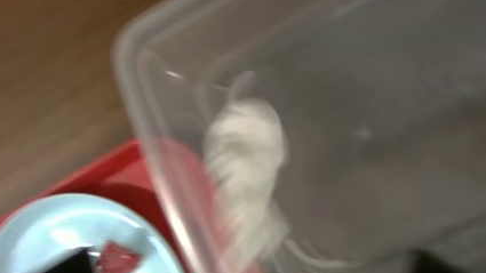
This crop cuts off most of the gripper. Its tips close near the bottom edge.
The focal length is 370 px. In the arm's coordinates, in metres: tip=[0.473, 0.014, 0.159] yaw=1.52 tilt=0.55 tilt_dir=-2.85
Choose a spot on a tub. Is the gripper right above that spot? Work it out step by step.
Tub: at (405, 96)
Where the gripper would land: (300, 200)
Offset right in the image ≈ 0.070 m
Offset up in the image ≈ 0.071 m
Image right, in the arm's axes = (cos(yaw), sin(yaw)) = (cos(1.52), sin(1.52)) = (0.051, 0.999)
Image up, in the arm's axes = (-sin(yaw), cos(yaw)) = (-0.999, 0.051)
Move = offset right × image right + offset up × image up = 0.070 × (0.051, 0.999) + 0.071 × (-0.999, 0.051) = (-0.067, 0.074) m
New position = tip + move = (0.473, 0.014) + (-0.067, 0.074) = (0.406, 0.088) m
Length of the move = √((-0.067)² + 0.074²) = 0.100 m
Lined up (within 0.02 m)? 0.100 ≥ 0.02, so no
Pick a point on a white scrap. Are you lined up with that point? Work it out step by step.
White scrap: at (246, 154)
Where the gripper would land: (300, 200)
Offset right in the image ≈ -0.037 m
Offset up in the image ≈ 0.031 m
Image right, in the arm's axes = (cos(yaw), sin(yaw)) = (cos(1.52), sin(1.52)) = (0.051, 0.999)
Image up, in the arm's axes = (-sin(yaw), cos(yaw)) = (-0.999, 0.051)
Move = offset right × image right + offset up × image up = -0.037 × (0.051, 0.999) + 0.031 × (-0.999, 0.051) = (-0.033, -0.035) m
New position = tip + move = (0.473, 0.014) + (-0.033, -0.035) = (0.440, -0.021) m
Length of the move = √((-0.033)² + (-0.035)²) = 0.048 m
Lined up (within 0.02 m)? 0.048 ≥ 0.02, so no
